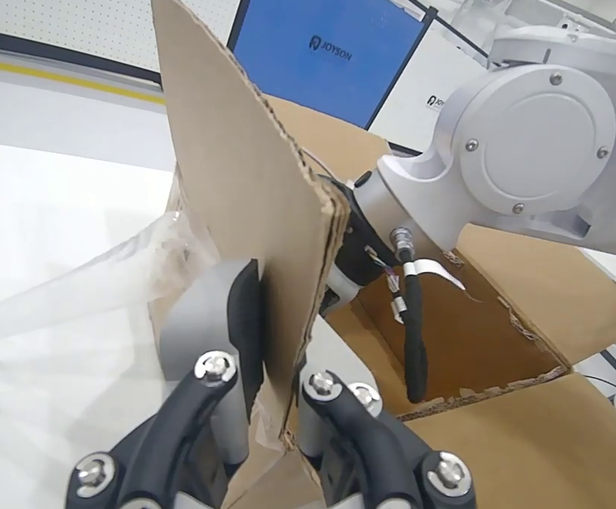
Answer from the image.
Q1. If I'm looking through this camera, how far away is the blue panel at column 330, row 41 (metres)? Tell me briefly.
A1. Roughly 2.706m from the viewpoint.

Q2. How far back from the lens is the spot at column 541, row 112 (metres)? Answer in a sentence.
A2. It's roughly 0.186m from the lens.

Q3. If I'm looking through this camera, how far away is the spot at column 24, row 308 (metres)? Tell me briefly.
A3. About 0.289m from the camera.

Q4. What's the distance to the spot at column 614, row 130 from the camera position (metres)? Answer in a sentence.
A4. It's about 0.186m away.

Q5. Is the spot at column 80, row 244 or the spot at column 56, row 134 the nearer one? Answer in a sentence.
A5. The spot at column 80, row 244 is closer to the camera.

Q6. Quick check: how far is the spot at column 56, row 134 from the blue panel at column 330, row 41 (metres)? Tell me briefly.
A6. Around 2.003m.

